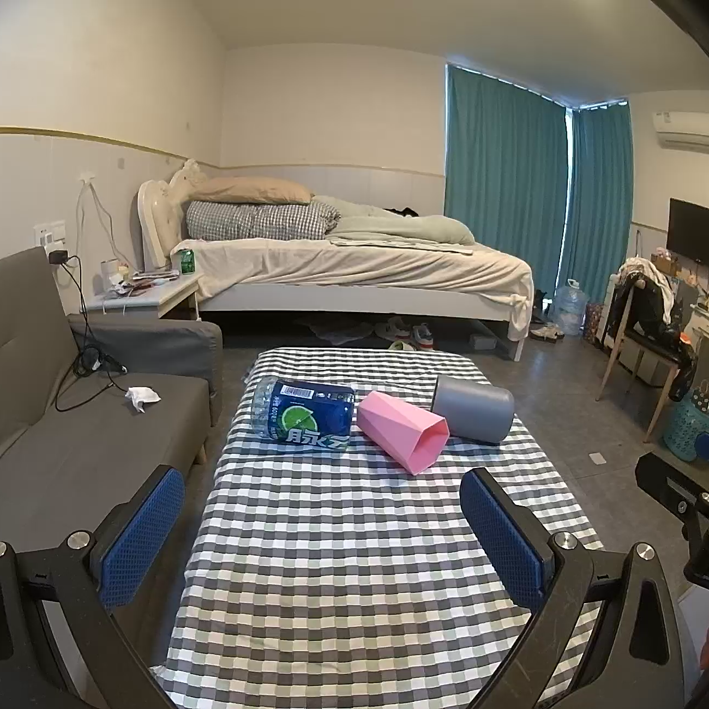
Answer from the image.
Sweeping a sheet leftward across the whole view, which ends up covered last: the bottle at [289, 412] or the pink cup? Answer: the bottle
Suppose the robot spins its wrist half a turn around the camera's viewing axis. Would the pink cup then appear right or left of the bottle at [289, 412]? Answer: left
